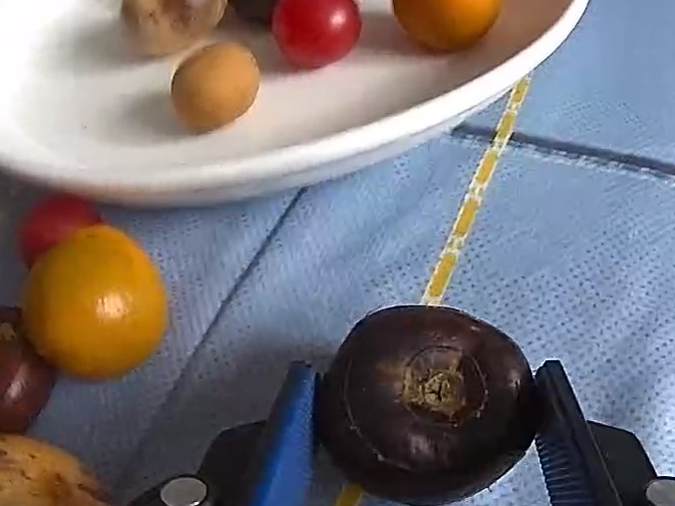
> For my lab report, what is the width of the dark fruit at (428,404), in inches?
1.5 in
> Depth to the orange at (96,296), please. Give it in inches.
4.8 in
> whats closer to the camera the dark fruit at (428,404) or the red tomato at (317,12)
The dark fruit
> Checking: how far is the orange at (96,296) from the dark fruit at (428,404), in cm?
7.8 cm
